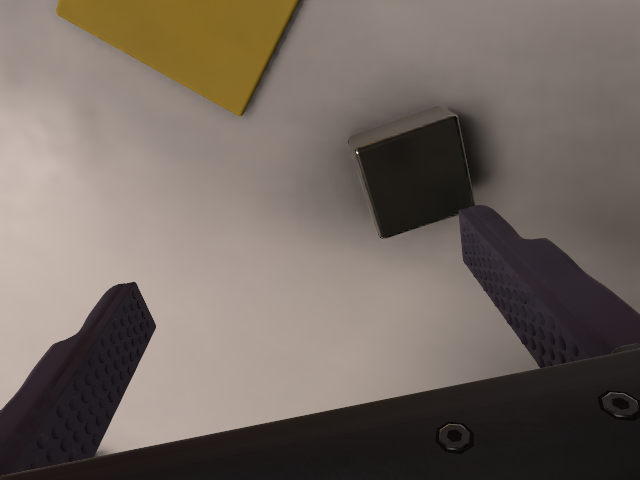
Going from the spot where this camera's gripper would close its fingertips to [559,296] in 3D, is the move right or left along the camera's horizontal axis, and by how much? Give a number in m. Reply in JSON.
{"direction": "right", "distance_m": 0.058}

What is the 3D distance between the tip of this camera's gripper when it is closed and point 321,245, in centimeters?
10.0

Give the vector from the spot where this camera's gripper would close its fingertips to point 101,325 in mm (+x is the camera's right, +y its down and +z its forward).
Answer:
(-57, 14, -24)

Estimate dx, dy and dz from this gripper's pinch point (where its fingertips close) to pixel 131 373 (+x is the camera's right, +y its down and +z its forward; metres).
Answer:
(-0.051, 0.030, -0.018)

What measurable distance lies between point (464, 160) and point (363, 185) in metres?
0.05

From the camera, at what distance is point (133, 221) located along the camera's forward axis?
9.44 inches

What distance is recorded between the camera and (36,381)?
10.9 cm

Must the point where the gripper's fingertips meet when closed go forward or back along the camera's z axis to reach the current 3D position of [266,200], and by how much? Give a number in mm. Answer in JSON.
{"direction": "forward", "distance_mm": 86}

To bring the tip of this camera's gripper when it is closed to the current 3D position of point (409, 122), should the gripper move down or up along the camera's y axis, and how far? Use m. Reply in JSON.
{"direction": "up", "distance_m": 0.066}

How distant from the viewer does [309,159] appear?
23.0 cm

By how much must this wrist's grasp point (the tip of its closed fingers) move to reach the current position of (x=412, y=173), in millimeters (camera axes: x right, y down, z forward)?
(50, -42, 54)

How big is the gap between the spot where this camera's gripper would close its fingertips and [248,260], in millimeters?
107

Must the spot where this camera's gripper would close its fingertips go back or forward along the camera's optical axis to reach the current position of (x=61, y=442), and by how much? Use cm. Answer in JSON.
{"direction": "back", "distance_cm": 5.2}

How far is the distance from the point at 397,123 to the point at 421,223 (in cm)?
5.0

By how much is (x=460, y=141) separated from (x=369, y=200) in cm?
4.9

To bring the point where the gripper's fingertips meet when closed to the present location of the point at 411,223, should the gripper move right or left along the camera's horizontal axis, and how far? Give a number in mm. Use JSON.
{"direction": "right", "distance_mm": 52}

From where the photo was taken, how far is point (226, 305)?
26.6 cm

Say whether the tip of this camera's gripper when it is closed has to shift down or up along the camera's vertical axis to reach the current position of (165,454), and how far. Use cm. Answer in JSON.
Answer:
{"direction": "down", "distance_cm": 2.0}

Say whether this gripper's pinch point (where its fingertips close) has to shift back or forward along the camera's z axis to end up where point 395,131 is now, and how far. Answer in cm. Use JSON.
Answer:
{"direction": "forward", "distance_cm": 5.0}

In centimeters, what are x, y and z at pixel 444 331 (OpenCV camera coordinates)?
(8.0, 5.9, 28.2)
